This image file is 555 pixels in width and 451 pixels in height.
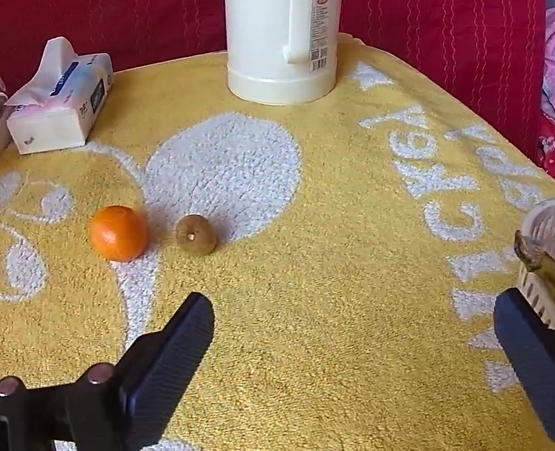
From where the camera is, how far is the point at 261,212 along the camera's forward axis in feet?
0.889

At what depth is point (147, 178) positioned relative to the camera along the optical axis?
301 mm

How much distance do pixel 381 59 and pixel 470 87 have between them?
550mm

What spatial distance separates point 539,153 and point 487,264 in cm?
107.9

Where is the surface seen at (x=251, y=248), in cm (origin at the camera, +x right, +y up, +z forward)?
(-1.7, -1.5, 24.9)

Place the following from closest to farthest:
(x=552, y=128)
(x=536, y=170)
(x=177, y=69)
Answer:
(x=536, y=170), (x=177, y=69), (x=552, y=128)

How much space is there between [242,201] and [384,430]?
18.4cm

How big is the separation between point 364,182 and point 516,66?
35.29 inches

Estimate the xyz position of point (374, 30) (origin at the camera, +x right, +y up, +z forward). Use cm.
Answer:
(20.5, 43.9, 73.8)

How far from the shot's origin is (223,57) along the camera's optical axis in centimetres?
44.5

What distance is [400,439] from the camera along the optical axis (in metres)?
0.159

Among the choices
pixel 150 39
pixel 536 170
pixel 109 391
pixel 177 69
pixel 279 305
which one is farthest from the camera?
pixel 150 39

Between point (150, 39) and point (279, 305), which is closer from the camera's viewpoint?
point (279, 305)

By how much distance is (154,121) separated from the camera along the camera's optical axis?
364 millimetres

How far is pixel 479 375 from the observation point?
175 mm

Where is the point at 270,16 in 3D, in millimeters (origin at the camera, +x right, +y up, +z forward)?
(-14, 190, 306)

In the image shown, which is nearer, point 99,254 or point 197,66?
point 99,254

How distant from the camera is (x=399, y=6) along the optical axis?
71.6cm

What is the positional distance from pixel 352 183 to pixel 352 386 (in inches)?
6.27

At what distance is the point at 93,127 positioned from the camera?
0.362 meters

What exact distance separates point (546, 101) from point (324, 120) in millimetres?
1082

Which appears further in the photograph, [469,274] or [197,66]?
[197,66]

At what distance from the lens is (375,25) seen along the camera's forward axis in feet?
2.408
